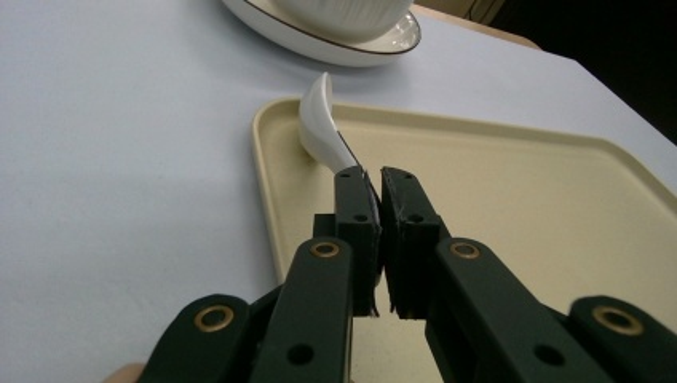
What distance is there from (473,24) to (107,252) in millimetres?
608

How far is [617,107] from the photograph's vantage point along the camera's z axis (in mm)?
484

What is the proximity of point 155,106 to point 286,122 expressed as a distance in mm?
67

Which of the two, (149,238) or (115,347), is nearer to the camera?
(115,347)

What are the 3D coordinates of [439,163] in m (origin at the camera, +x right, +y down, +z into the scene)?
(0.067, -0.018, 0.226)

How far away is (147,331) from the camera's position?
0.368 feet

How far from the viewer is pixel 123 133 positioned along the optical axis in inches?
6.24

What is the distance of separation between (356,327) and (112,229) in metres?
0.101

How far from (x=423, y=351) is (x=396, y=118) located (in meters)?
0.142

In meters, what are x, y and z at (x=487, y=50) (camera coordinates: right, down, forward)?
(0.190, -0.177, 0.433)

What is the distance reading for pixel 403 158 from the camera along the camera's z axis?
0.706 feet

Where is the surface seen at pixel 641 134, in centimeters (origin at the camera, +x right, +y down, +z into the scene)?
(39.5, -7.3, 44.5)

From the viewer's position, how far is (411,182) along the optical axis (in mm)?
103

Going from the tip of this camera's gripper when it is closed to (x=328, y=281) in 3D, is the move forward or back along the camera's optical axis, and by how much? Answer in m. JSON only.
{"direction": "back", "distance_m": 0.048}

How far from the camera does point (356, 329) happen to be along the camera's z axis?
0.450ft

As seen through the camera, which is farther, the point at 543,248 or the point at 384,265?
the point at 543,248

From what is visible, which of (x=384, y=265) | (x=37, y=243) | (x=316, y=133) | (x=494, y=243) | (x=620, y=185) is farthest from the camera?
(x=620, y=185)

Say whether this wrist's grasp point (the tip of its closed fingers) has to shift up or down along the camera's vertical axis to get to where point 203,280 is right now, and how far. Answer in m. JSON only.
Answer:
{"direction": "down", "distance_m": 0.027}

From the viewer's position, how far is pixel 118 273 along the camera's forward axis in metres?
0.120

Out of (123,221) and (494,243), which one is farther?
(494,243)

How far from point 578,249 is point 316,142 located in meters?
0.188

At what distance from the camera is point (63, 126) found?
15.0 cm

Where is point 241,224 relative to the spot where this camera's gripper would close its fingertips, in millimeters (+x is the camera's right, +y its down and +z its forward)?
(-52, 8, 37)

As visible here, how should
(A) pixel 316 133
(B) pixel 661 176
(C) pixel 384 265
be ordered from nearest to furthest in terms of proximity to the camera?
(C) pixel 384 265 < (A) pixel 316 133 < (B) pixel 661 176

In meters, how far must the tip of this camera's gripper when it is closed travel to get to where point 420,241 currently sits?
0.032

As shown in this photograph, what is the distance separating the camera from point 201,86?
0.197m

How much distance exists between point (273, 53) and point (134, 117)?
0.114 metres
